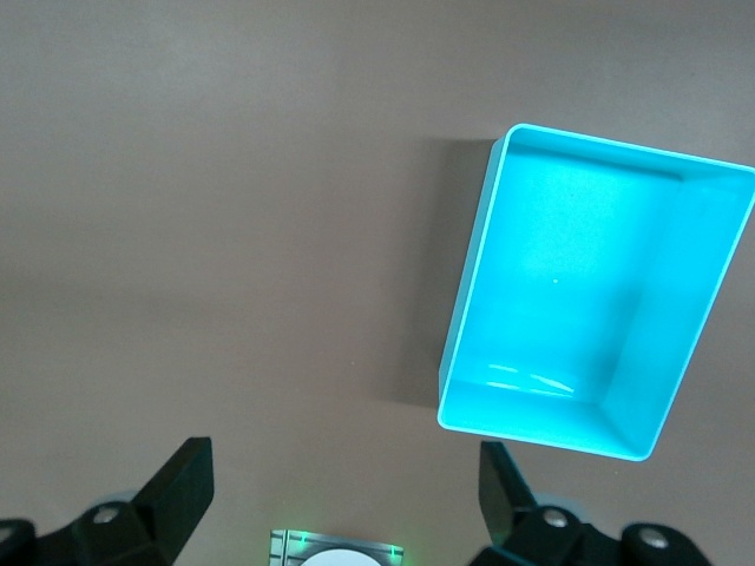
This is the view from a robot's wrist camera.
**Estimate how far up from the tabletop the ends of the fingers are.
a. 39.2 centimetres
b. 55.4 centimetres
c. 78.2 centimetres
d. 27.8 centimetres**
a

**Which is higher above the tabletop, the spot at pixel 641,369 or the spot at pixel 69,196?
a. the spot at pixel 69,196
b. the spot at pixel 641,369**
b

